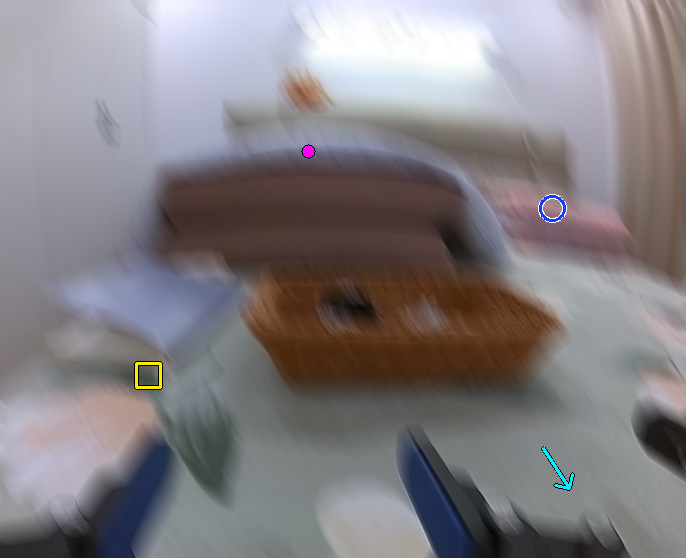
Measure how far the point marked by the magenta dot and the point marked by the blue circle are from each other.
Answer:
They're about 1042 millimeters apart.
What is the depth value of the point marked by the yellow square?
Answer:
Estimated at 314 millimeters.
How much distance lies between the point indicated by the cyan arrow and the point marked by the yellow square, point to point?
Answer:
Around 368 millimeters, point to point.
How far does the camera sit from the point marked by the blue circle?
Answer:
1270 millimeters or so.
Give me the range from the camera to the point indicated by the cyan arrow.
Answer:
That's 183 millimeters.
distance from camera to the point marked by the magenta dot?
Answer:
713 millimeters or so.
